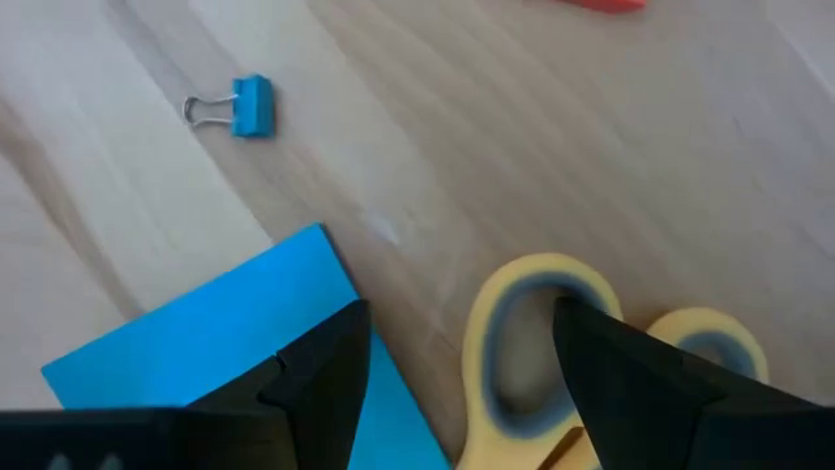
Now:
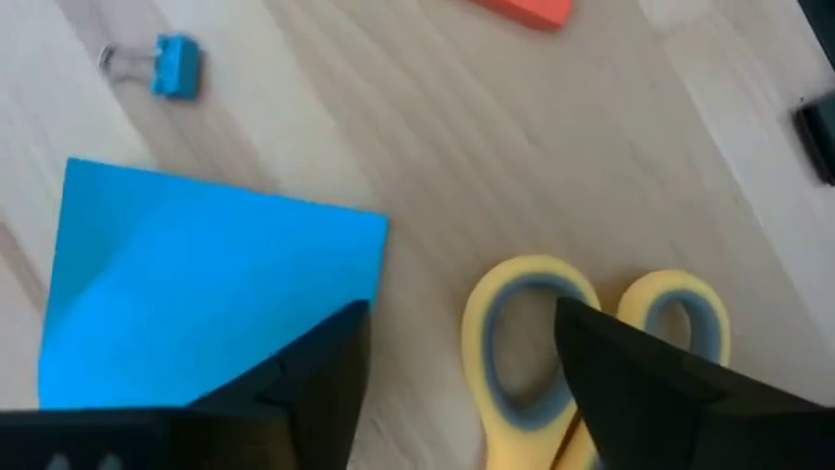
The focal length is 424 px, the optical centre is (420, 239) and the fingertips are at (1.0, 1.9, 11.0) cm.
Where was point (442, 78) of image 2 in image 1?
[517, 80]
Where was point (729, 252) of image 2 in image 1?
out of view
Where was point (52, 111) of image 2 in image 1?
[147, 165]
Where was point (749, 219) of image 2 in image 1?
out of view
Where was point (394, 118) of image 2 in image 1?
[468, 126]
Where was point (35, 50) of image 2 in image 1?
[128, 109]
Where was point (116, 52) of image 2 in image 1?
[197, 100]
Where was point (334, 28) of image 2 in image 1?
[399, 45]
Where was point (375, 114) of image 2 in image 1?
[448, 125]
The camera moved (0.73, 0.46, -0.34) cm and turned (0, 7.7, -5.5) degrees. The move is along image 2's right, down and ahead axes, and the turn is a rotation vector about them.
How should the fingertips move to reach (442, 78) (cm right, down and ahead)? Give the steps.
Same point in image 1: (517, 80)
Lens distortion: small
Without the rotation = (517, 80) rotated by (0, -7.7, 5.5) degrees = (473, 91)
Shift in x = 473 − 442 = 31 px
Pixels from centre = 473 − 420 = 53 px
Depth = (focal length × move right − pixels from centre × move ahead) ÷ shift = (424 × 0.73 − 53 × (-0.34)) ÷ 31 = (309.52 − (-18.02)) ÷ 31 = 327.54 ÷ 31 = 10.6 cm
Right of the camera = (x − centre x) × depth ÷ focal length = (442 − 420) × 10.6 ÷ 424 = 0.5 cm
Down from the camera = (y − centre y) × depth ÷ focal length = (78 − 239) × 10.6 ÷ 424 = -4.0 cm
From the fingertips = (right, down, depth) − fingertips = (0.5, -4.0, 10.6) − (1.0, 1.9, 11.0) = (-0.5, -5.9, -0.4) cm
Between the fingers? no
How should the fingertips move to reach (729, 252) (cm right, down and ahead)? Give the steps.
Same point in image 1: out of view, so can't triangulate
Estimated depth ≈ 11.2 cm
Right of the camera = (x − centre x) × depth ÷ focal length = (729 − 420) × 11.2 ÷ 424 = 8.2 cm
Down from the camera = (y − centre y) × depth ÷ focal length = (252 − 239) × 11.2 ÷ 424 = 0.3 cm
From the fingertips = (right, down, depth) − fingertips = (8.2, 0.3, 11.2) − (1.0, 1.9, 11.0) = (7.2, -1.6, 0.2) cm
Between the fingers? no
